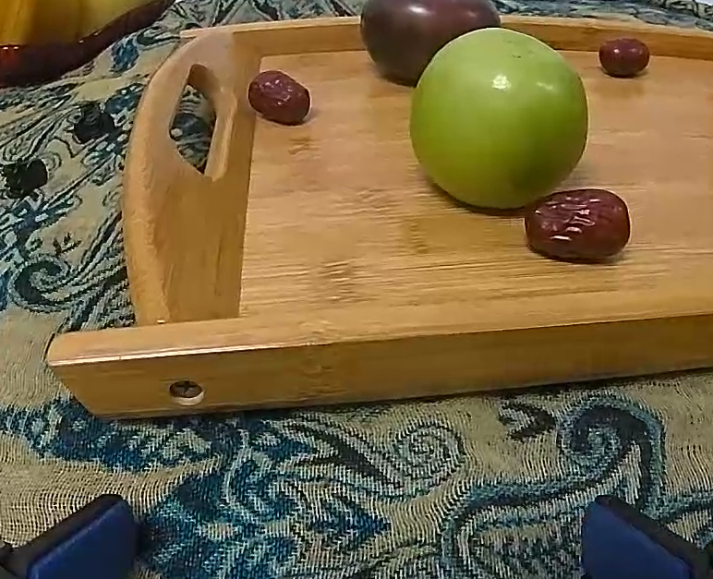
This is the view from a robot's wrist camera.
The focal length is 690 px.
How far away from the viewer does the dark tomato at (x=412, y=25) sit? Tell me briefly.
It's about 29.4 cm away.

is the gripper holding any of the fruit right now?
no, there's nothing between the gripper's fingers.

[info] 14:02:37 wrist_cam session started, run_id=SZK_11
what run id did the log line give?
the run id is SZK_11.

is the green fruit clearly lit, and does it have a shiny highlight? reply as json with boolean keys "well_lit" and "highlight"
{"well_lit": true, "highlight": true}

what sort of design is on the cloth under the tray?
it has swirly paisley-like shapes in blue and teal on a beige background.

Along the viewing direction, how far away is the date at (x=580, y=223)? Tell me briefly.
I'd estimate 19.7 cm.

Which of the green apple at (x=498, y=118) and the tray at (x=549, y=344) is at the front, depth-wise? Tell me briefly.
The tray is closer to the camera.

